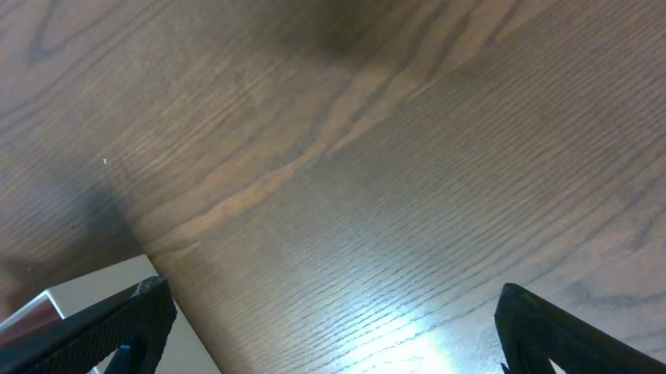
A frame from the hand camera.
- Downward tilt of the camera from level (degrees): 79°
